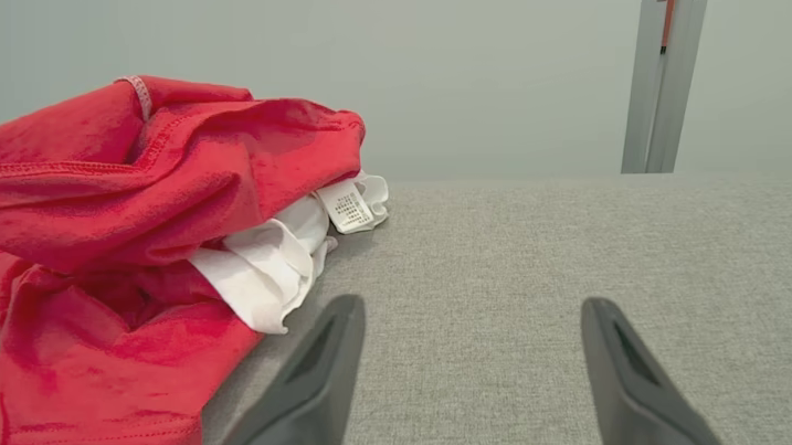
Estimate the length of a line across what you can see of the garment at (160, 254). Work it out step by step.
True span ~ 15.3 cm
Edges: (108, 85), (206, 401)
Span in the image = sqrt((206 - 108)**2 + (401 - 85)**2) = 331 px
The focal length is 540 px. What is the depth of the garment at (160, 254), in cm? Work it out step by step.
Depth = focal length * true span / span in the image = 540 * 15.3 / 331 = 25.0 cm
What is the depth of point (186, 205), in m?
0.250
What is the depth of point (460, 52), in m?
0.688
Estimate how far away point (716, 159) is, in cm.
74.8
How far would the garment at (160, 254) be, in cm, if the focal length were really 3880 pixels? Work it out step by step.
Depth = focal length * true span / span in the image = 3880 * 15.3 / 331 = 179.3 cm
